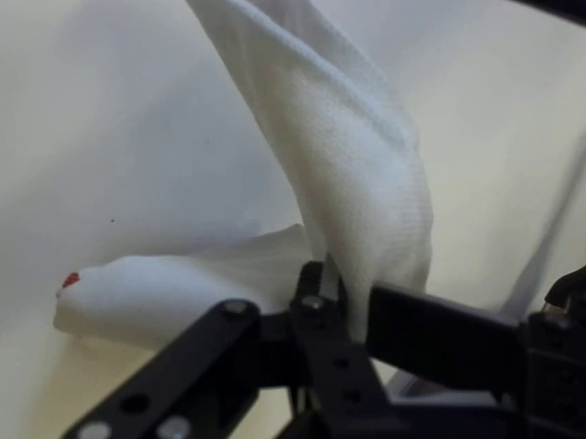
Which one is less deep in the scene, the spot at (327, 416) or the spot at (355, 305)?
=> the spot at (327, 416)
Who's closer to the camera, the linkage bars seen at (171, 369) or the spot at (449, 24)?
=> the linkage bars seen at (171, 369)
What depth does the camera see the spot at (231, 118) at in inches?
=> 12.0 inches
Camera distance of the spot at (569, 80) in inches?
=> 17.9 inches
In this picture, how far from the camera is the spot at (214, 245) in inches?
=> 12.5 inches
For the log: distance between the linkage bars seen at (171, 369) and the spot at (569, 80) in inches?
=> 18.2 inches
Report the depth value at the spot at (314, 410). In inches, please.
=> 3.5 inches
